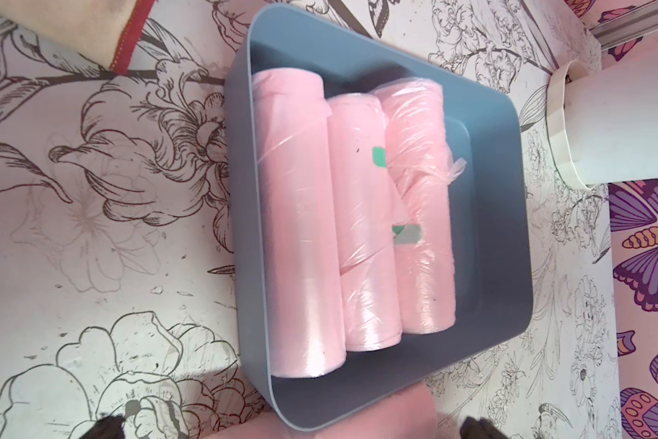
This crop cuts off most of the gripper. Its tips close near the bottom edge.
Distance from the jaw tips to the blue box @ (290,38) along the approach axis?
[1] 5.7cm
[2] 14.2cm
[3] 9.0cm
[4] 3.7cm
2
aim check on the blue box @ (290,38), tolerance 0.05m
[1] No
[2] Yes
1
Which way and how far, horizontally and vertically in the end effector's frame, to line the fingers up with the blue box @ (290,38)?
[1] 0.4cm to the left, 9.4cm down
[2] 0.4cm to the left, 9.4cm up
2
